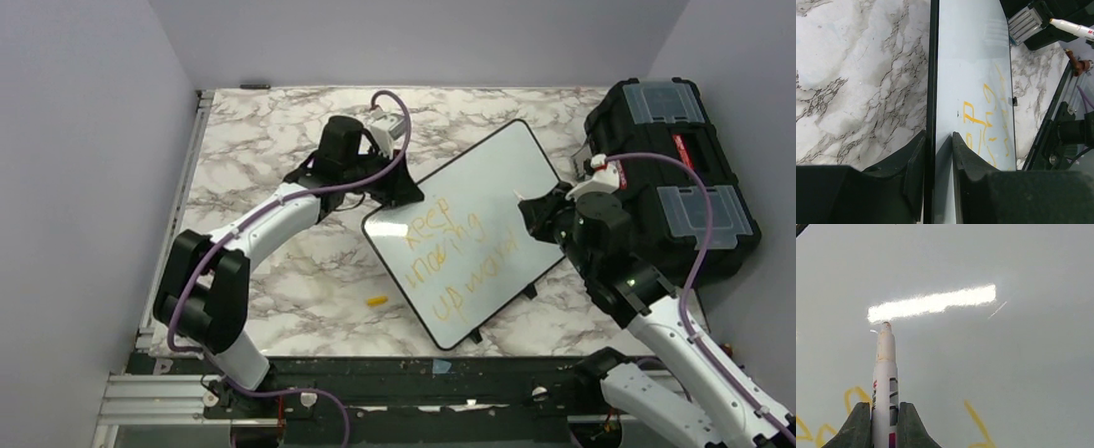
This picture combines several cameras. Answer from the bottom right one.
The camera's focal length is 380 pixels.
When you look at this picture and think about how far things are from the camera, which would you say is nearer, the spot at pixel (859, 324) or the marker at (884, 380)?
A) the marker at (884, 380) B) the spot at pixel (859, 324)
A)
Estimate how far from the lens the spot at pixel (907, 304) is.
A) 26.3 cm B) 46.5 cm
A)
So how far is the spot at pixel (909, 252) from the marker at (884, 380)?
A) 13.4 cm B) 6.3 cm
A)
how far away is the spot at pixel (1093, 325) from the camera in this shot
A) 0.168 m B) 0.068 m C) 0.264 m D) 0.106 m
C)
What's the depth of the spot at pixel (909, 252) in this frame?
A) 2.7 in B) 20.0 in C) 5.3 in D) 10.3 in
D)
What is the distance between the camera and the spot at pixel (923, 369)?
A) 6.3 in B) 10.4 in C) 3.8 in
B)
